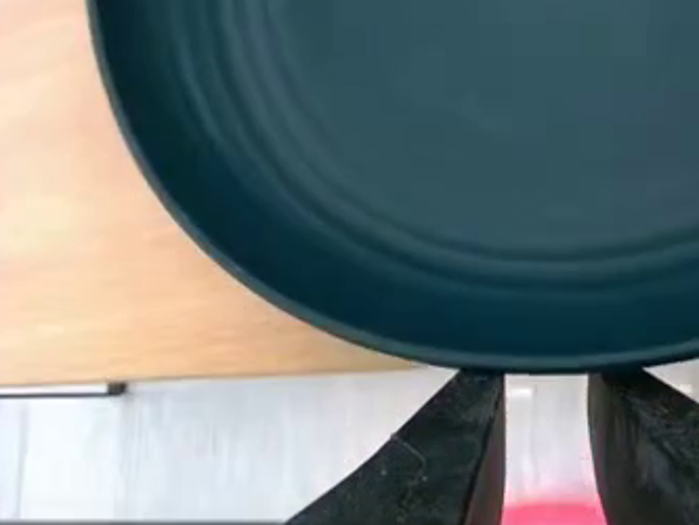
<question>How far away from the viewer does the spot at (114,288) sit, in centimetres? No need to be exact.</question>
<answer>19 centimetres</answer>
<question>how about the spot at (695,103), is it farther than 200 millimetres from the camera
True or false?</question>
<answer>false</answer>
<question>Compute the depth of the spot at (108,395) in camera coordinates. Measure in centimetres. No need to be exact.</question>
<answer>40 centimetres</answer>
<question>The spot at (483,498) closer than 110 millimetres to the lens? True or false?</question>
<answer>true</answer>
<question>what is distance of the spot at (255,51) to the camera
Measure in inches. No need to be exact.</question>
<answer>6 inches</answer>
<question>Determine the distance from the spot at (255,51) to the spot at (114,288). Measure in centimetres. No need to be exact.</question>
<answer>7 centimetres</answer>
